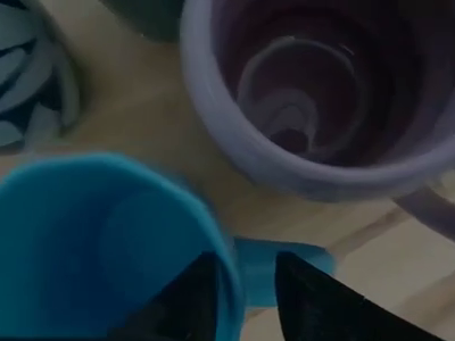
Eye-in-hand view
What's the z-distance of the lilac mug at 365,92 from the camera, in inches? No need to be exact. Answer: 7
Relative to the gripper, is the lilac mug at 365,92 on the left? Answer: No
